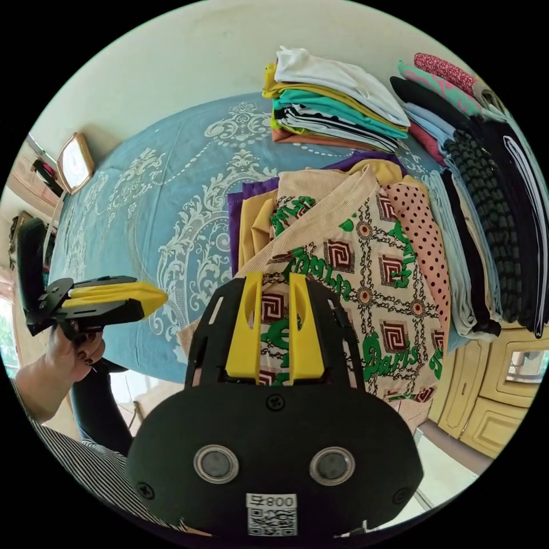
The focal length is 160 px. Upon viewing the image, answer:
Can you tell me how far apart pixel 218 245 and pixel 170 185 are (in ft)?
0.847

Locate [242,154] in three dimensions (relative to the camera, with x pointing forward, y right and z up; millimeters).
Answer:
(324, -85, 309)

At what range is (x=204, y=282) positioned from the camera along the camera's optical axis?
0.264 meters

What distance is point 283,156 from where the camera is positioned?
0.315 meters

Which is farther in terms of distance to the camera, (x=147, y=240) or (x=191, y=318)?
(x=147, y=240)

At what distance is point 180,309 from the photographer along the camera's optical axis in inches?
10.05

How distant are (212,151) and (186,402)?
508 mm

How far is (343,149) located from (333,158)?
5.8cm

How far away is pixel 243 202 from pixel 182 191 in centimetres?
19.1

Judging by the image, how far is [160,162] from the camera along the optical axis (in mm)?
354

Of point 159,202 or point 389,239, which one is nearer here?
point 389,239

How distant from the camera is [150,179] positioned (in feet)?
1.120

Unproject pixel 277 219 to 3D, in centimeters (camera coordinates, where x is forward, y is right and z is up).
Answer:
(22.8, 0.1, 8.7)

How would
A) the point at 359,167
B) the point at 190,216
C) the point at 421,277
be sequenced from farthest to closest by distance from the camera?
the point at 190,216
the point at 359,167
the point at 421,277

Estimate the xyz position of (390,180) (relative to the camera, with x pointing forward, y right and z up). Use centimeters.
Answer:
(24.2, 23.1, 19.8)

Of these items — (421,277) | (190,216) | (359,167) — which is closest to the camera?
(421,277)

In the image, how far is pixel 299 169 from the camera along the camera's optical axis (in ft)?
0.994

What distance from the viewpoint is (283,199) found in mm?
234

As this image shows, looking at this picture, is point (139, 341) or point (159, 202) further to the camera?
point (159, 202)

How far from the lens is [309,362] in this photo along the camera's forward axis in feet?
0.208

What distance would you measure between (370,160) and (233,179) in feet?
0.957

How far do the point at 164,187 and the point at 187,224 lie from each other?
0.577ft

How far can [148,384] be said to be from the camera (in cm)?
22.7
